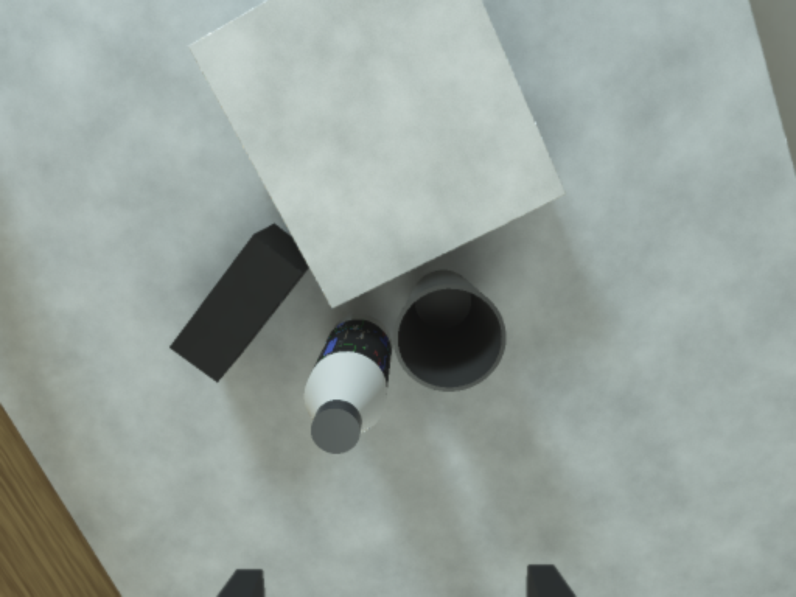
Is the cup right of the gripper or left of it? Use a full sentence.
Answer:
Horizontally, the cup is offset from the gripper to the right.
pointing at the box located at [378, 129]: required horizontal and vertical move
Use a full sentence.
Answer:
Pointing the fingers straight at the box located at [378, 129] calls for a shift of 1 inch to the left and 5 inches up.
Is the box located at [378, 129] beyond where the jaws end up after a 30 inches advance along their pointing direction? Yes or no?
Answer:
no
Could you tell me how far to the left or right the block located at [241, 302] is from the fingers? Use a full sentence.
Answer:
The sideways correction needed to align the end effector with the block located at [241, 302] is 5 inches to the left.
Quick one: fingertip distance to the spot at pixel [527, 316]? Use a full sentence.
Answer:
From the end effector fingertips to the spot at pixel [527, 316] it is 15 inches.
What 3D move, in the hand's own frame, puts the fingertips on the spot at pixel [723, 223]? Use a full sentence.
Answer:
From the current fingertip position, the spot at pixel [723, 223] is reached by moving 10 inches to the right, 2 inches up and 14 inches forward.
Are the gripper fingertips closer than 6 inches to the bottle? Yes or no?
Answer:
no
